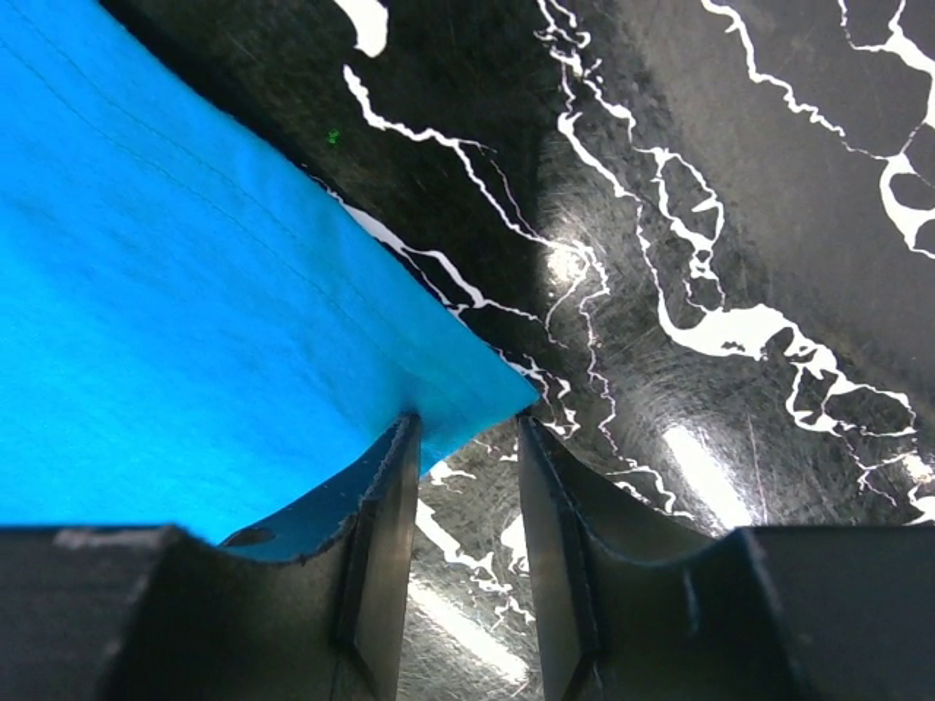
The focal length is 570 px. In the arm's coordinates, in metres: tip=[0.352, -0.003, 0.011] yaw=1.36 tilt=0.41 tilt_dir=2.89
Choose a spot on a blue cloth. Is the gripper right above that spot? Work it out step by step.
Blue cloth: at (212, 339)
Spot straight below the gripper: (466, 424)
Error right in the picture ≈ -0.061 m
Error up in the picture ≈ 0.027 m
Picture right, in the arm's axes = (cos(yaw), sin(yaw)) = (cos(1.36), sin(1.36)) = (0.209, 0.978)
Picture up, in the arm's axes = (-sin(yaw), cos(yaw)) = (-0.978, 0.209)
Move = error right × picture right + error up × picture up = -0.061 × (0.209, 0.978) + 0.027 × (-0.978, 0.209) = (-0.039, -0.054) m
Goal = tip + move = (0.352, -0.003) + (-0.039, -0.054) = (0.313, -0.057) m
Distance to move = √((-0.039)² + (-0.054)²) = 0.067 m
Lined up (within 0.02 m)? 0.067 ≥ 0.02, so no
